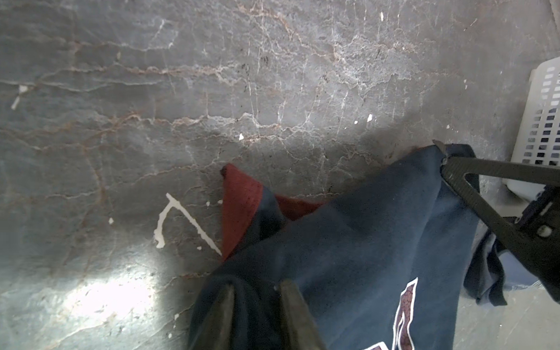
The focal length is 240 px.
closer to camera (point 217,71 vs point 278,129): point 217,71
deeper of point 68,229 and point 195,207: point 195,207
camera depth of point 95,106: 87 mm
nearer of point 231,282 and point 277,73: point 231,282
